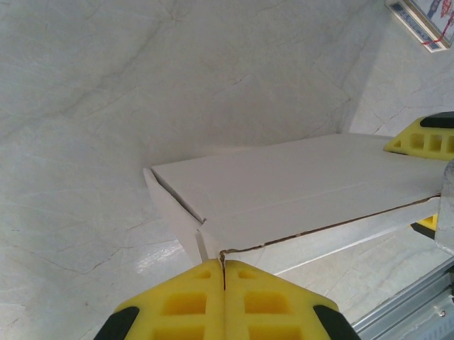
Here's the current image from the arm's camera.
To center on the box located at x=274, y=208, the arm must translate right.
Counting only the direction the gripper points, the box located at x=274, y=208 is ahead of the jaw tips by 0.026 meters.
